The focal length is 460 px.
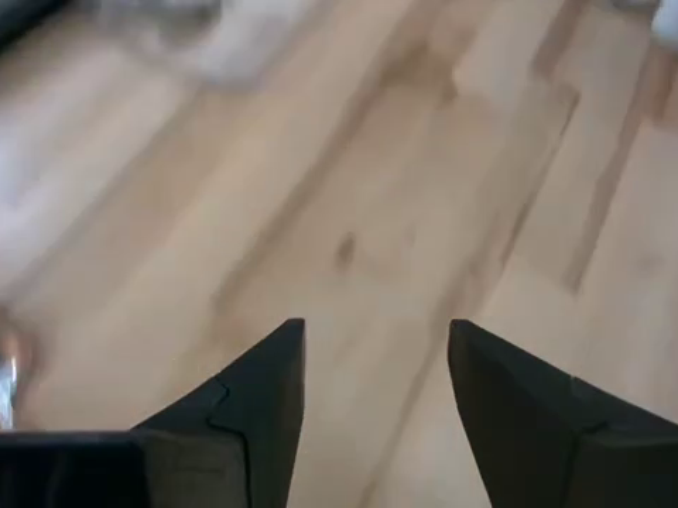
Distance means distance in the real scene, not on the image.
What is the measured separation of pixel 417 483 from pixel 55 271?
0.219 metres

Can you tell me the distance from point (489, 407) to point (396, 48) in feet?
1.026

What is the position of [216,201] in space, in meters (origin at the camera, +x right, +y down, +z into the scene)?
(-0.073, -0.032, 0.274)

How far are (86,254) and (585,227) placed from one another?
0.294 metres

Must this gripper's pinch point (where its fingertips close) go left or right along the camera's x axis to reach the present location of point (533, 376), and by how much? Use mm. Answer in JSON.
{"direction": "right", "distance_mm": 22}

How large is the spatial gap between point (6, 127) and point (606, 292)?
0.382 meters

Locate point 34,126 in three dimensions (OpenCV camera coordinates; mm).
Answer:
(-196, -82, 292)

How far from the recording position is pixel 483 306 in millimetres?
253

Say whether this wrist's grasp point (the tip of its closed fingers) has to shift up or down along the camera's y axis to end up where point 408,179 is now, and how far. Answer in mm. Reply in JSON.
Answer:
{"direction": "up", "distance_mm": 67}

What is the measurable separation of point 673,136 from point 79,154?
1.296 feet

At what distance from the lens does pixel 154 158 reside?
0.937 feet

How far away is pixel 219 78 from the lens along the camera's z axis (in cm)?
31.8

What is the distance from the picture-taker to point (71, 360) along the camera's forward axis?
0.229m

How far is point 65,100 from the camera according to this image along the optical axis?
0.302 meters

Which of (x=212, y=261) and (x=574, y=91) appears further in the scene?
(x=574, y=91)

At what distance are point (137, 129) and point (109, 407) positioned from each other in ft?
0.570

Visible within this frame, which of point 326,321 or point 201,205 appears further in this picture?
point 201,205

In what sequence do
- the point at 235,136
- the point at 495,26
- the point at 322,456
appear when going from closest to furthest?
the point at 322,456, the point at 235,136, the point at 495,26

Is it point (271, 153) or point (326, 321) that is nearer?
point (326, 321)

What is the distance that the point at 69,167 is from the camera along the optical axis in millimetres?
280

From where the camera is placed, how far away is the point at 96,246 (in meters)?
0.258

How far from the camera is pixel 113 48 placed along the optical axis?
12.79 inches

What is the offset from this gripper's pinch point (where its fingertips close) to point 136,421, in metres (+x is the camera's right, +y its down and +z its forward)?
(-0.108, 0.061, 0.109)

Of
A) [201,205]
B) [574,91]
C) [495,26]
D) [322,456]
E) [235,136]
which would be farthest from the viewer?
[495,26]

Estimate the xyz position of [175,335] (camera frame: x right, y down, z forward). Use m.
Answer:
(-0.085, 0.042, 0.238)

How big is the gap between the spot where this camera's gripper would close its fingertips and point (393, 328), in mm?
139

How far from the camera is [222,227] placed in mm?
267
